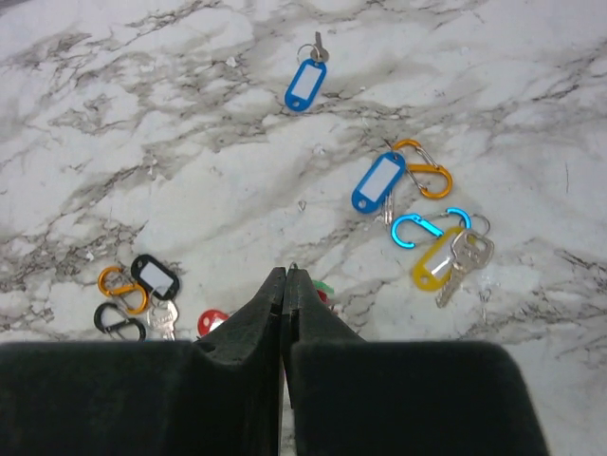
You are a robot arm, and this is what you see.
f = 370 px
(1) Consider the small silver key at (161, 318). Is the blue tag at (302, 90) to its right or its left in the image?
Solution: right
(2) To place the blue tag at (302, 90) at the orange carabiner at (431, 166), which direction across the image would it travel, left or right?
Solution: right
(3) Please state whether the small silver key at (161, 318) is down or up from the blue tag at (302, 90) in the image frame.
Solution: down
(4) quick one: in the image, would the orange carabiner at (431, 166) go down or up to get to the small silver key at (161, 318)?
Solution: down
